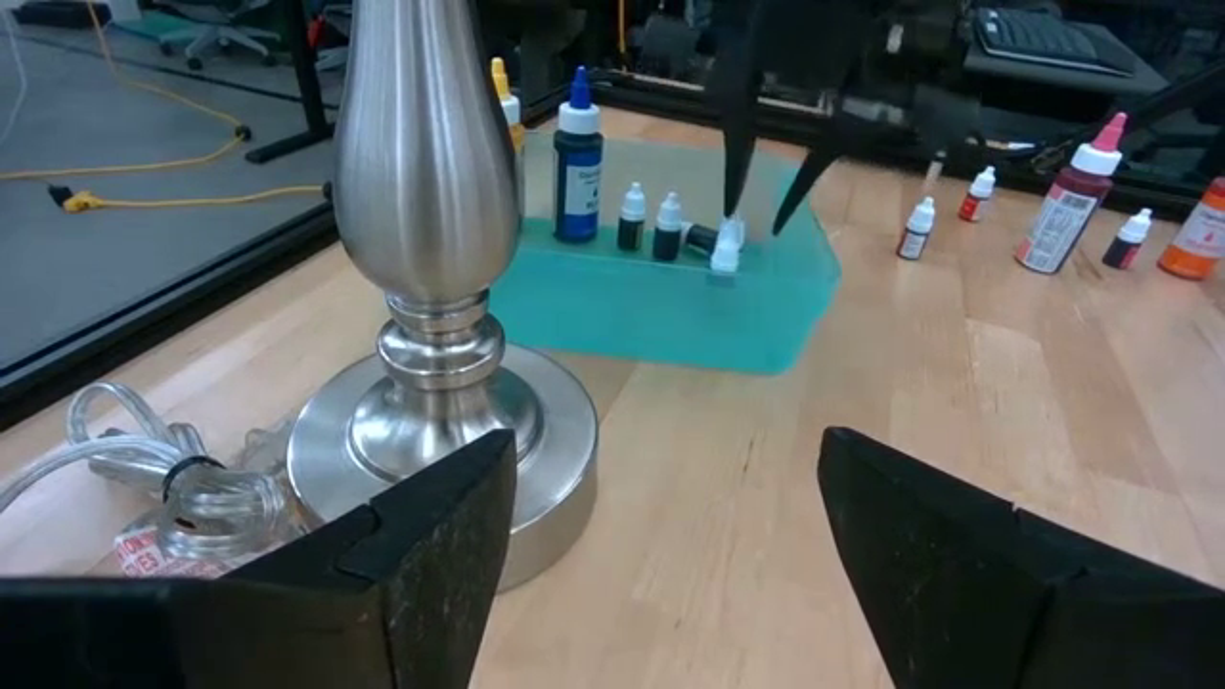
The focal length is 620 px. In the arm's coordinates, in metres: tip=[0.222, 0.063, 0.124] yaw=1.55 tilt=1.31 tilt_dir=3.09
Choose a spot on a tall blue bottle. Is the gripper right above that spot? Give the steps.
Tall blue bottle: at (577, 157)
Spot straight below the gripper: below the image
Gap right in the image ≈ -0.032 m
Gap up in the image ≈ 0.343 m
Image right, in the arm's axes = (cos(yaw), sin(yaw)) = (cos(1.55), sin(1.55)) = (0.021, 1.000)
Image up, in the arm's axes = (-sin(yaw), cos(yaw)) = (-1.000, 0.021)
Move = gap right · image right + gap up · image up = -0.032 · (0.021, 1.000) + 0.343 · (-1.000, 0.021) = (-0.344, -0.025) m
New position = tip + move = (0.222, 0.063) + (-0.344, -0.025) = (-0.122, 0.038) m
Distance to move = √((-0.344)² + (-0.025)²) = 0.345 m
Lined up (within 0.02 m)? 0.345 ≥ 0.02, so no
